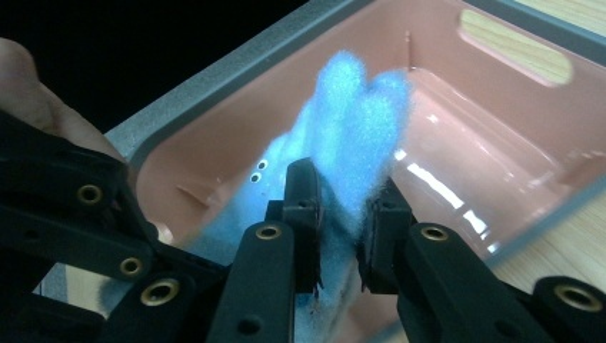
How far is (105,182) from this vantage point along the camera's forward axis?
2.89 inches

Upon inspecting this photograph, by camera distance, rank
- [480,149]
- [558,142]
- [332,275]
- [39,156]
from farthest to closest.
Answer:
[480,149]
[558,142]
[332,275]
[39,156]

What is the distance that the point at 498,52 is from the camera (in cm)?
20.4

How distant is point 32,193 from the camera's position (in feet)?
0.228

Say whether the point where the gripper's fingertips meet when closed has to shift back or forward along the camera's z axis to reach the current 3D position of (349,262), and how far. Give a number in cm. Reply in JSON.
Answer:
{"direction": "back", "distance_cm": 2.3}

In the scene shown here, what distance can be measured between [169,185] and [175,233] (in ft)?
0.136

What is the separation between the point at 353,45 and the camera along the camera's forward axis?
25.0cm

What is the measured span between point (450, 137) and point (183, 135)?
0.681 ft

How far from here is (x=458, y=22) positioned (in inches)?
8.60

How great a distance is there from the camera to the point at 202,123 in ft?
0.778

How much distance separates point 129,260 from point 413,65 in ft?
0.907

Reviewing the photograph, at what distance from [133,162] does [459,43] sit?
0.829ft

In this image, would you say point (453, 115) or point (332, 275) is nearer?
point (332, 275)

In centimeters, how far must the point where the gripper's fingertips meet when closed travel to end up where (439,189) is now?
14.7

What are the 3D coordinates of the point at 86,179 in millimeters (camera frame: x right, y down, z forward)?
(-50, 2, 72)

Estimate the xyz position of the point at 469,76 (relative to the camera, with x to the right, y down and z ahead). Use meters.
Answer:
(0.129, -0.073, 0.238)

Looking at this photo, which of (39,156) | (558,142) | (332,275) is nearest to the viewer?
(39,156)

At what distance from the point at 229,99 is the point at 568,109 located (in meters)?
0.219

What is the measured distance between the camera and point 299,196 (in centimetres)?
7.7

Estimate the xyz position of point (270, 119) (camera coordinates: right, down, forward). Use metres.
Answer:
(-0.027, -0.044, 0.263)

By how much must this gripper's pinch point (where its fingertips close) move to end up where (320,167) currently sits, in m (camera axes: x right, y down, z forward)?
(-0.003, -0.008, -0.019)

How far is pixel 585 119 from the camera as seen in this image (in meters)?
0.177

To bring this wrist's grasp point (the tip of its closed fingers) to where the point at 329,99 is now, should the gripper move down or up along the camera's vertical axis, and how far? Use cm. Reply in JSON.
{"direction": "up", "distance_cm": 2.8}

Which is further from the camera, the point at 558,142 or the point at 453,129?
the point at 453,129

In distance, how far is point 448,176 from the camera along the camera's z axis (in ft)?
0.755

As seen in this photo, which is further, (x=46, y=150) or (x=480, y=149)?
(x=480, y=149)

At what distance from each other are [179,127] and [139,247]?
0.168 meters
